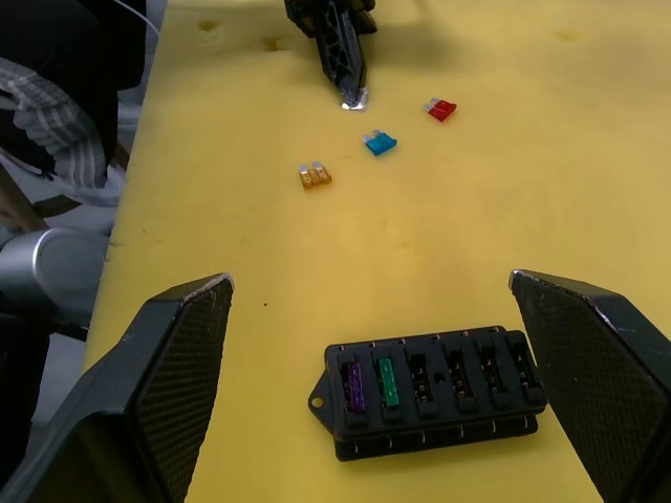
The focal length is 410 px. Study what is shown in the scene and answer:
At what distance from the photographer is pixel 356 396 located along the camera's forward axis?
0.17 m

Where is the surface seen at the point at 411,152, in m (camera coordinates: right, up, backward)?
(0.052, 0.070, -0.280)

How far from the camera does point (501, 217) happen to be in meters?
0.26

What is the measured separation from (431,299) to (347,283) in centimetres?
4.7

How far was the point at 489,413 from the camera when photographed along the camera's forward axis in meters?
0.17

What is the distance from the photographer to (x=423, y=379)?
0.18 meters

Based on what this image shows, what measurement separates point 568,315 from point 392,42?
12.77 inches

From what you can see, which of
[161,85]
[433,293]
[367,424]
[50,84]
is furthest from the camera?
[50,84]

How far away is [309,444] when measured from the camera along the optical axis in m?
0.19

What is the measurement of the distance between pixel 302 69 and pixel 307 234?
0.15m

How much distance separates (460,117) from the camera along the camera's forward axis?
0.30 m

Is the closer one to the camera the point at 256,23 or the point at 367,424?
the point at 367,424

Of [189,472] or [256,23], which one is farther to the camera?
[256,23]

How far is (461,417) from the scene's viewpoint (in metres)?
0.17

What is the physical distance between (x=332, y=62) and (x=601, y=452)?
0.984 ft

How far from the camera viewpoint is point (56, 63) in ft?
1.65

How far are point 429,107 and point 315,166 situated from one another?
0.10 m

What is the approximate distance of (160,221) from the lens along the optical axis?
0.812 feet

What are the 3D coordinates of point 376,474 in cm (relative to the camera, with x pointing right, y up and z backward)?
(1.9, -9.8, -18.3)

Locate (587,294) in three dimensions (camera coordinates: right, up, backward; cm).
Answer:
(4.7, -0.7, -7.5)

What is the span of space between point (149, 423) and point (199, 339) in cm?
2.2

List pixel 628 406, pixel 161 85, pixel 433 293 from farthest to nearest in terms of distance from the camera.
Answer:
pixel 161 85 → pixel 433 293 → pixel 628 406

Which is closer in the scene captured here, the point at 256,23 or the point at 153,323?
the point at 153,323
